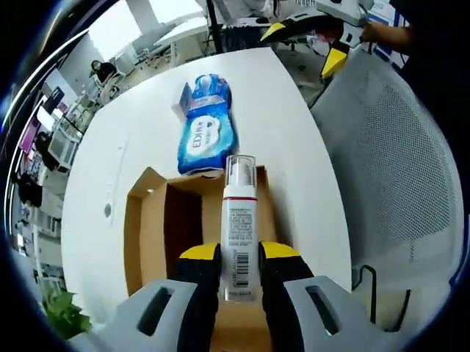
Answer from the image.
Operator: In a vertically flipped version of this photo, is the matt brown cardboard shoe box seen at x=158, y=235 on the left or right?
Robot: left
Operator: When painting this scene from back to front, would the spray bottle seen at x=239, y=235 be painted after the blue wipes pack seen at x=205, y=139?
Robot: yes
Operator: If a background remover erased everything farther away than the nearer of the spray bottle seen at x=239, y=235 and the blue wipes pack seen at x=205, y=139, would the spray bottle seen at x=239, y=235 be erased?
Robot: no
